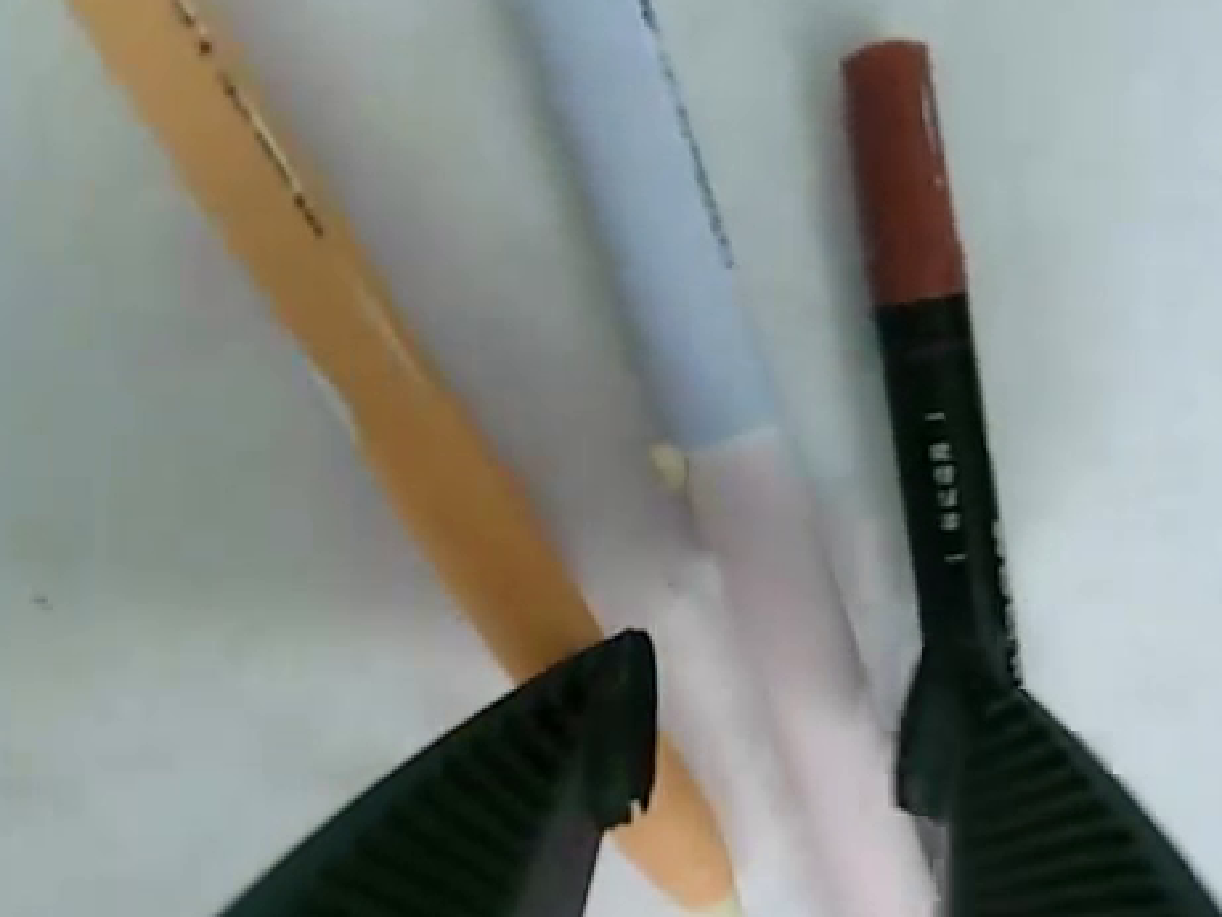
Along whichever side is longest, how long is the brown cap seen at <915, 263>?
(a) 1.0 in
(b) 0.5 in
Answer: (a)
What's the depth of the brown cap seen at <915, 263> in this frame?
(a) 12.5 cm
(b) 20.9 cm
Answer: (a)
